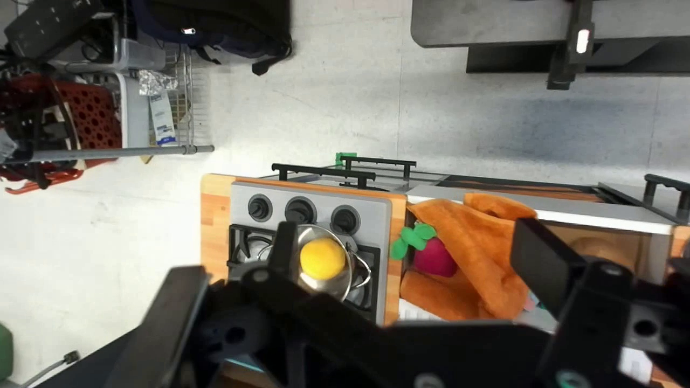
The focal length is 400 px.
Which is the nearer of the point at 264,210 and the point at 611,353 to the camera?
the point at 611,353

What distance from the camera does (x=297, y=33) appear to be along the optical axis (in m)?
1.260

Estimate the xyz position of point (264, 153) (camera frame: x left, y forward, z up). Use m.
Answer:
(0.274, 1.353, 0.139)

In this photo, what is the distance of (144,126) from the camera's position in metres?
1.374

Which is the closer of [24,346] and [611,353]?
[611,353]

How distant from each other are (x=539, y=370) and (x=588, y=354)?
11 millimetres

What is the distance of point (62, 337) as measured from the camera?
1.923 m

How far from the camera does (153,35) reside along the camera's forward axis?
1.136 m

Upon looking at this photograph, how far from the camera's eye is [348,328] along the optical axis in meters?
0.085

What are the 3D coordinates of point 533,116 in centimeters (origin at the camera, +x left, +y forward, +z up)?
(-48.8, 102.1, 20.1)

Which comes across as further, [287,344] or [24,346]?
[24,346]

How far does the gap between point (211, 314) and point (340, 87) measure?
1168mm

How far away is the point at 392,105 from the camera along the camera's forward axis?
1.158 metres

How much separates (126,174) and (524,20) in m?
1.574

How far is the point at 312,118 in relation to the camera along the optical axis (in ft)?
4.151

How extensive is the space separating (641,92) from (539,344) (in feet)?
3.647

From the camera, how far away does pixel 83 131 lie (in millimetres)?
1198

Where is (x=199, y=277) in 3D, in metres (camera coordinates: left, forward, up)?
(0.040, 0.109, -0.023)

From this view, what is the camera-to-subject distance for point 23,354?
81.74 inches

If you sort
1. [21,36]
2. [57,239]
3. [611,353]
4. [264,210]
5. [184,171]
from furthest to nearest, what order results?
[57,239] > [184,171] > [21,36] > [264,210] > [611,353]

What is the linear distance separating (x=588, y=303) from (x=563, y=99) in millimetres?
1060

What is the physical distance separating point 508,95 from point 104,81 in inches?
49.71

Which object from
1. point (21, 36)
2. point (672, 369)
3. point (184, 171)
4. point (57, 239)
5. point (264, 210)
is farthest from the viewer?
point (57, 239)
